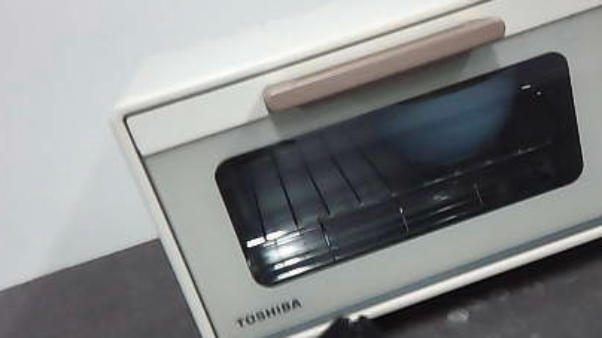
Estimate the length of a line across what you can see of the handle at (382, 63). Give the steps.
Real size ≈ 13.5 cm
Endpoints: (265, 102), (505, 24)
Size in pixels = √((505 - 265)² + (102 - 24)²) = 252 px
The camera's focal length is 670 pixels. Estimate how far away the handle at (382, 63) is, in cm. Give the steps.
Depth = focal length · real size / size in pixels = 670 · 13.5 / 252 = 35.9 cm
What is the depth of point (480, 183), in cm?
42.5
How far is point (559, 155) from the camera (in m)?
0.43
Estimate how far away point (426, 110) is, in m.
0.40
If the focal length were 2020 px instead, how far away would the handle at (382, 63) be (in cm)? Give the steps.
Depth = focal length · real size / size in pixels = 2020 · 13.5 / 252 = 108.2 cm
